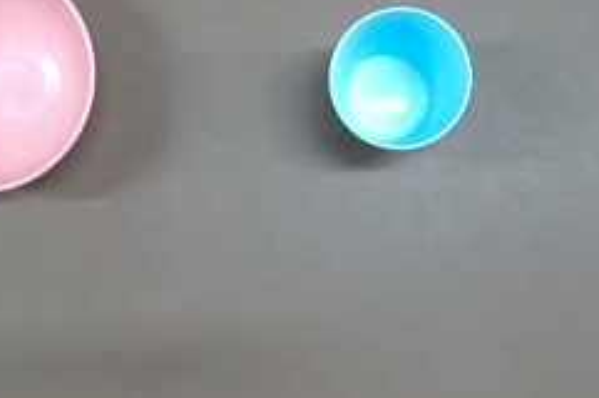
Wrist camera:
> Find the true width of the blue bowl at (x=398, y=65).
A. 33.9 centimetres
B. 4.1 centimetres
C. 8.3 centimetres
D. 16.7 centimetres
C. 8.3 centimetres
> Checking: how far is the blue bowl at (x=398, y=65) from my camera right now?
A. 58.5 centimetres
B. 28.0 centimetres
A. 58.5 centimetres
